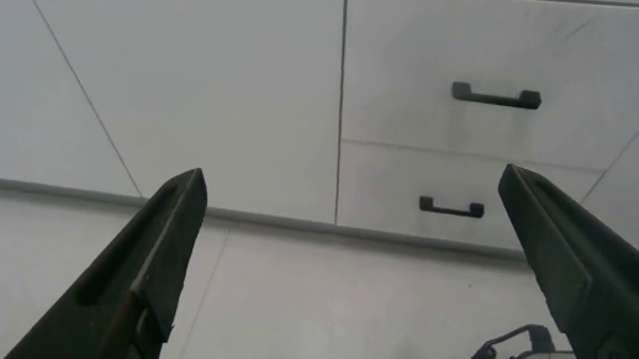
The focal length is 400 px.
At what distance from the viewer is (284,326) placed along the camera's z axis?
2.385 feet

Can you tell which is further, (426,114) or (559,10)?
(426,114)

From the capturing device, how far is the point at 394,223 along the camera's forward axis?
721 mm

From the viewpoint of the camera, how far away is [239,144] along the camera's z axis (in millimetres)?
638

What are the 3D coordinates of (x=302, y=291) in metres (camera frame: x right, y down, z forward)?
(-0.033, 0.215, 0.771)

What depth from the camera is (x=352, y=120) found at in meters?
0.564

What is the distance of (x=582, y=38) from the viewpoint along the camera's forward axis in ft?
1.413

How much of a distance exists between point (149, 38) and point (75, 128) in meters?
0.261

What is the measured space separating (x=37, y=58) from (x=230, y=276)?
0.471 meters

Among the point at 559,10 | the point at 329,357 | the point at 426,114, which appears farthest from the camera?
the point at 329,357

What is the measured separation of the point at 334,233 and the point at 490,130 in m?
0.412

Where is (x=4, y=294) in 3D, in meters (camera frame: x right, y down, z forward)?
(-0.606, 0.221, 0.775)

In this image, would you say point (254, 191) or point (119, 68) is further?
point (254, 191)

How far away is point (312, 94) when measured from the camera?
0.543 meters

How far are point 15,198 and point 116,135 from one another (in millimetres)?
459

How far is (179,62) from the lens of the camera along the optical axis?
1.775 ft

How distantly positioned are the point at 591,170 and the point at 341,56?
383 millimetres

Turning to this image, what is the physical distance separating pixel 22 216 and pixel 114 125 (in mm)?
439

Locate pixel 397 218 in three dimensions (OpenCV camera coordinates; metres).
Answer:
(0.135, 0.070, 0.707)

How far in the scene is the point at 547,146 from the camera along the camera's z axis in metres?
0.541

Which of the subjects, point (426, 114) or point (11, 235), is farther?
point (11, 235)

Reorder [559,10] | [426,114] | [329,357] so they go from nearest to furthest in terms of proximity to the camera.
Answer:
[559,10], [426,114], [329,357]

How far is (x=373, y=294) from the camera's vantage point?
30.30 inches
